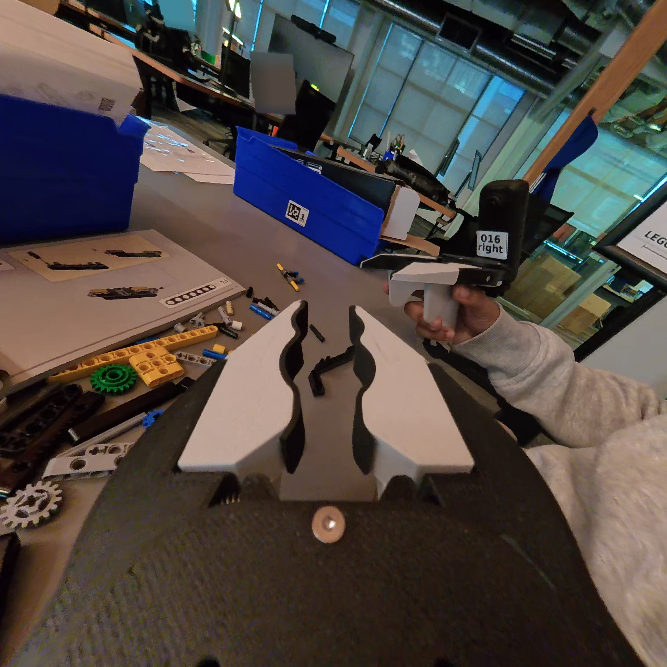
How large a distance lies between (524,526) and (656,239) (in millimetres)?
745

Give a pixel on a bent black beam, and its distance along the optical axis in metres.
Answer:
(323, 365), 0.249 metres

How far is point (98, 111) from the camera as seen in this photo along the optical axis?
8.40 inches

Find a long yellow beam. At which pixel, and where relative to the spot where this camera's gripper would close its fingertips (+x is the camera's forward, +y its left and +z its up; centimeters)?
(145, 350), offset (3.5, 12.7, -2.6)

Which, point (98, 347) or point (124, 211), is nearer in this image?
point (98, 347)

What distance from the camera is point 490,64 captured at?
4.496m

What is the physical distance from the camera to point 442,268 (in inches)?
10.06

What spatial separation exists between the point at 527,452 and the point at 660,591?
0.478 feet

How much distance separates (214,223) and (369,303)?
0.804 ft

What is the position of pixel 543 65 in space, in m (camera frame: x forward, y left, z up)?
(4.107, -3.087, 3.933)

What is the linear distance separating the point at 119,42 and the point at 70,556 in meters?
2.791

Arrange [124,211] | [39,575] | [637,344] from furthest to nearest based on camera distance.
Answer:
1. [637,344]
2. [124,211]
3. [39,575]

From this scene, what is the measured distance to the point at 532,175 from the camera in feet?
7.235

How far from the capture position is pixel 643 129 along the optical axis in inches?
149.60

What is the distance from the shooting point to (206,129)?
4221 millimetres

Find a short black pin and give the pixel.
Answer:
[317,333]

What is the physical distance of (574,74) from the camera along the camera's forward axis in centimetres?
329.3

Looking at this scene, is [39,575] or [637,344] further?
[637,344]

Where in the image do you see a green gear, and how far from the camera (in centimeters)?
(113,378), 16.9 centimeters

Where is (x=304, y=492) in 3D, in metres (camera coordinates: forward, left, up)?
(0.169, 0.018, -0.096)

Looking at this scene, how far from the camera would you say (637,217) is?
20.61 inches
